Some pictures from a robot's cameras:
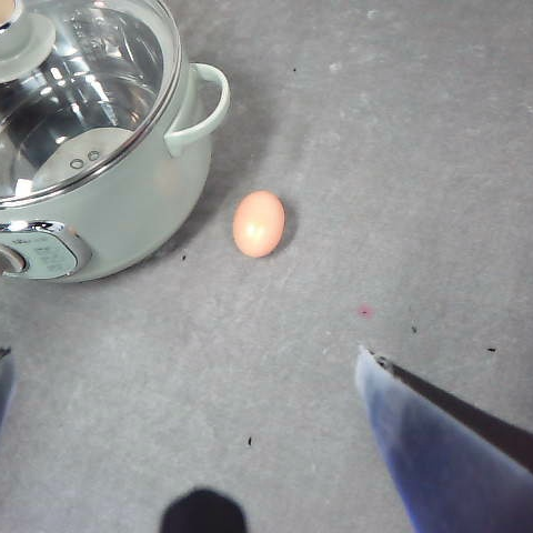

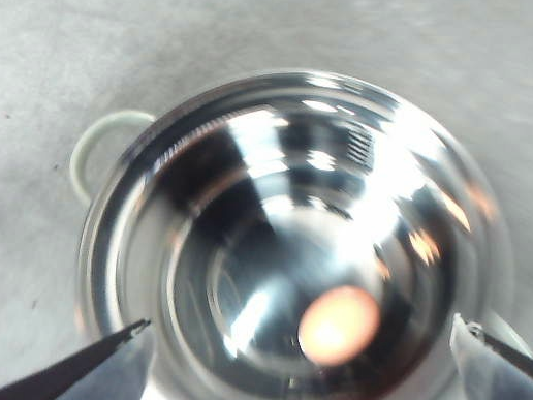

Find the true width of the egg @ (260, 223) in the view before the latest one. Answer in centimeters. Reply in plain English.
About 4.3 cm, judging by the image.
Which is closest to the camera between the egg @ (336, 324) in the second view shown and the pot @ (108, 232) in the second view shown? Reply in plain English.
The pot is closer.
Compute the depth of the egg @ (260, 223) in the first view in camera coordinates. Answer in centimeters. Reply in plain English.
About 40.4 cm.
